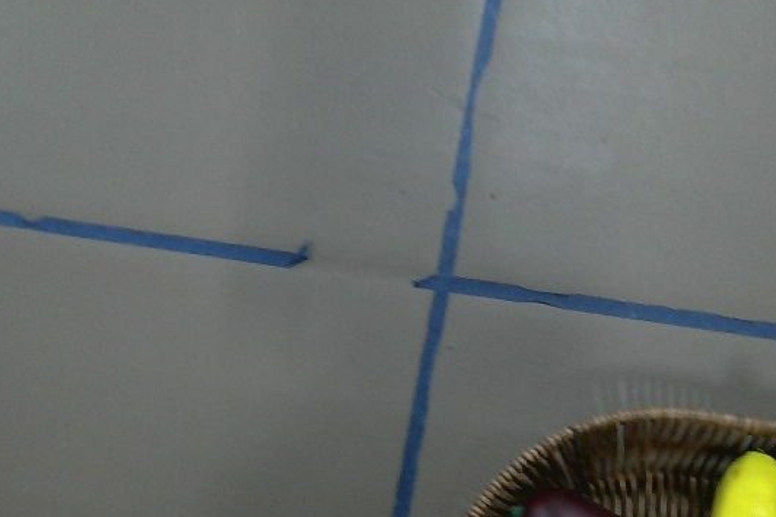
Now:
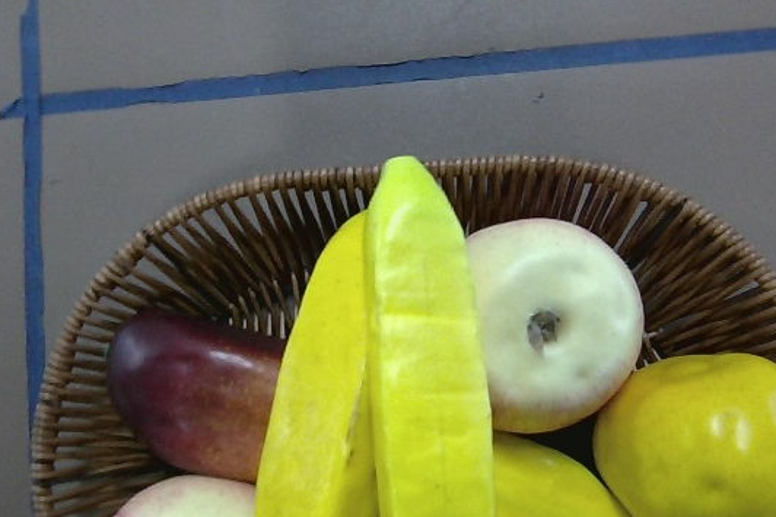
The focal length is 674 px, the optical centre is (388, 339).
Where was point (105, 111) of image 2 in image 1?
[504, 302]
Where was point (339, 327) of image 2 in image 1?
out of view
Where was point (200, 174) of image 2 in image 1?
[575, 370]
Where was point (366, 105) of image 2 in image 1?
[721, 349]
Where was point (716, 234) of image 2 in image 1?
out of view
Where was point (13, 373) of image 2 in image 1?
[384, 494]
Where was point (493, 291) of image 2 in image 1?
out of view
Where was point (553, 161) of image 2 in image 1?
out of view
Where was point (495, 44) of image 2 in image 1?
out of view
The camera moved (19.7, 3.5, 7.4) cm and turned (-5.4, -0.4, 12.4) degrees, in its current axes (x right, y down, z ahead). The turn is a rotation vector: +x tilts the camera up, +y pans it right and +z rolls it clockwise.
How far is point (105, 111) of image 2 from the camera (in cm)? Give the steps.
In image 1: (504, 302)
Lens distortion: small
Without the rotation = (504, 302) rotated by (5.4, 0.4, -12.4) degrees = (492, 213)
Shift in x = 492 - 105 = 387 px
Pixels from centre = 492 - 388 = 104 px
Depth = (focal length · move right - pixels from centre · move ahead) / shift = (674 · 19.7 - 104 · 7.4) / 387 = (13277.8 - 769.6) / 387 = 12508.2 / 387 = 32.3 cm
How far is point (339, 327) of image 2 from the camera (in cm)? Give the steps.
In image 1: out of view, so can't triangulate
Depth ≈ 22.8 cm
